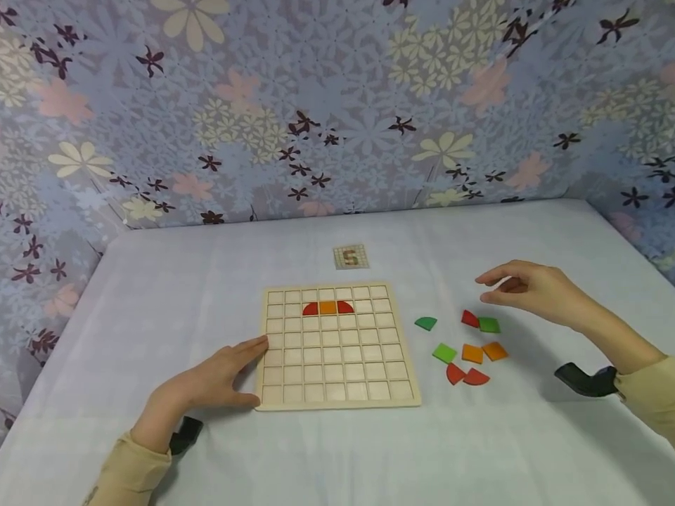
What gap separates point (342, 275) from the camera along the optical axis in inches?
24.58

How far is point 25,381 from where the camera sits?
1.563 ft

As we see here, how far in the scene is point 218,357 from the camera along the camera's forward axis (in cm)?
44.0

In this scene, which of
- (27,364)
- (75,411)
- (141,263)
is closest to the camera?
(75,411)

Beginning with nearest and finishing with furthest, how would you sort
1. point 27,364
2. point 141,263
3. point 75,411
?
point 75,411
point 27,364
point 141,263

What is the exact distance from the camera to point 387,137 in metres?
0.55

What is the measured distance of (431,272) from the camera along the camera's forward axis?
0.62 metres

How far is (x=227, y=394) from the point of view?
16.35 inches

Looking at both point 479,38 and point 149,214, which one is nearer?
point 479,38

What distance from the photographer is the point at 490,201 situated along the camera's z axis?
2.494ft

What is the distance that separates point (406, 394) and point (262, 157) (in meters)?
0.47

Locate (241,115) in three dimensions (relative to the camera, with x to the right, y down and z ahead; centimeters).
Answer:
(-14.7, -23.4, 50.5)

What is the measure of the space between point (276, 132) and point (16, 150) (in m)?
0.40

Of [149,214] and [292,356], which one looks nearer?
[292,356]

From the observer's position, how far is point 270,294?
1.932ft

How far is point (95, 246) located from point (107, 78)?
15.07 inches

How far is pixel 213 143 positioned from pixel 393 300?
16.49 inches

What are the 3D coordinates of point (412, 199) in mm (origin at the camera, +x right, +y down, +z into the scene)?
(152, -123, 730)

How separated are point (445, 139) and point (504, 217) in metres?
0.24

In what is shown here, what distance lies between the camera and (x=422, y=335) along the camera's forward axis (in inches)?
21.05

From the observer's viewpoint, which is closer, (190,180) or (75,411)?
(75,411)

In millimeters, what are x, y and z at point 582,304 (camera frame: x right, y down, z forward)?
(264, 62, 410)

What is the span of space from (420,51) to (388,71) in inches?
1.69
